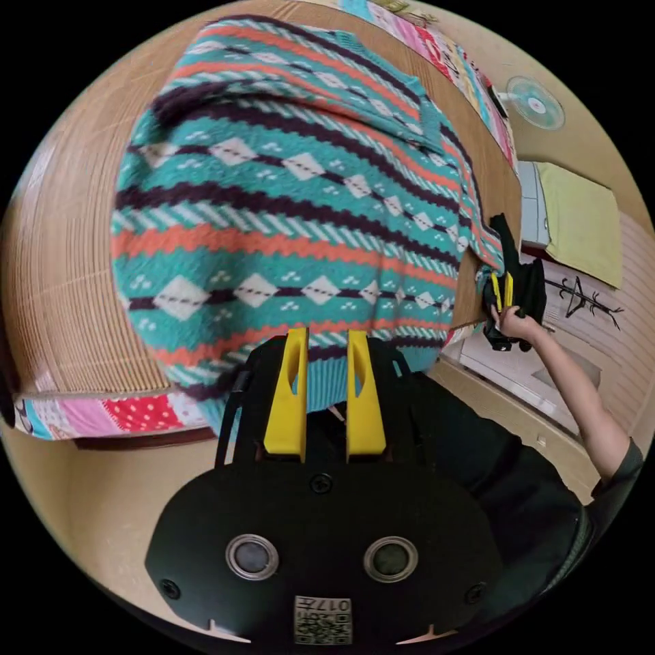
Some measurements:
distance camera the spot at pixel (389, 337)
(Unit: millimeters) 312 mm
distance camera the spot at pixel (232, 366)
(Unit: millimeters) 191 mm
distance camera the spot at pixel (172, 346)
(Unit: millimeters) 140 mm
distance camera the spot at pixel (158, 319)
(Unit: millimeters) 127 mm
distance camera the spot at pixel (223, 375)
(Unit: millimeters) 183 mm
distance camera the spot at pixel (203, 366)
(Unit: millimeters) 164 mm
